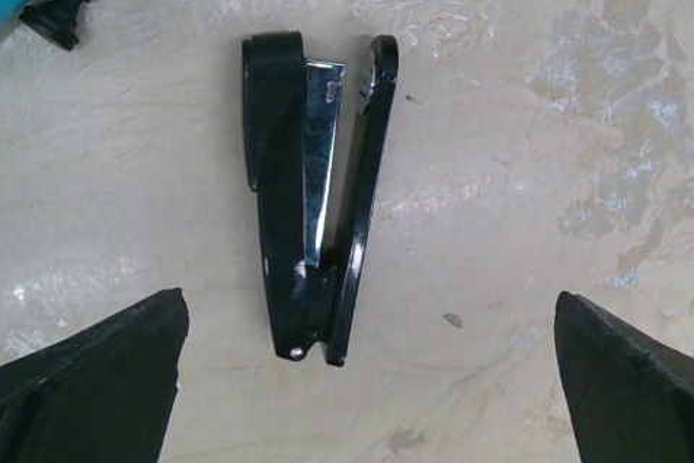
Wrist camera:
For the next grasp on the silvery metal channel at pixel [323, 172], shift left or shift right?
Going by the photo, left.
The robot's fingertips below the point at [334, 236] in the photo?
Yes.
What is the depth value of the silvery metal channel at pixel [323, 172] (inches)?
Roughly 10.7 in.
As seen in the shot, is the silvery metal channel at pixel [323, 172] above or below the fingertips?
In the shot, the silvery metal channel at pixel [323, 172] is above the fingertips.
